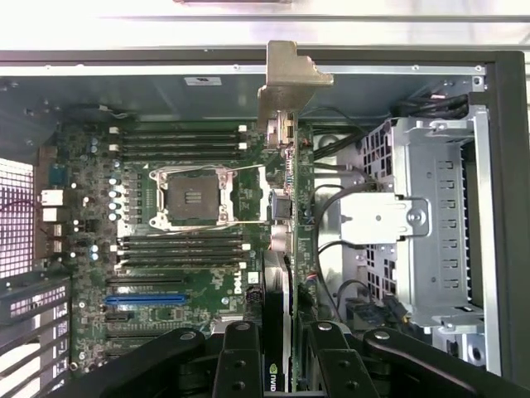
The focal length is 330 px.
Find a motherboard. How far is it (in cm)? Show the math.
Position in the image: (164, 213)
Edge pixels: (48, 250), (309, 240)
Apparent size = √((309 - 48)² + (250 - 240)²) = 261 px
Physical size ≈ 29.5 cm
Distance = focal length · physical size / apparent size = 330 · 29.5 / 261 = 37.3 cm
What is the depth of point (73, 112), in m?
0.340
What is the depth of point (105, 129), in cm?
38.3
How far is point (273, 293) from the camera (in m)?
0.132
